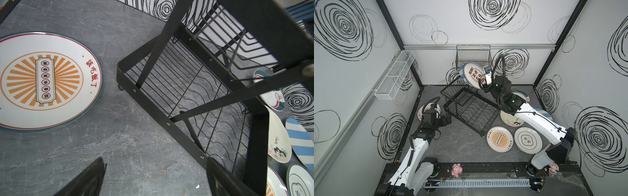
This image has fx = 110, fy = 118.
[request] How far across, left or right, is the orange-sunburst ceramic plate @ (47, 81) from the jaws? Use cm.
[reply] 21.8 centimetres to the left, more or less.
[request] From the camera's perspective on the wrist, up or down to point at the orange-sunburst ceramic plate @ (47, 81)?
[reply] Up, as the camera sees it.
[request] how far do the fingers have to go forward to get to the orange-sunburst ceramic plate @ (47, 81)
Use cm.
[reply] Looks like 15.7 centimetres.
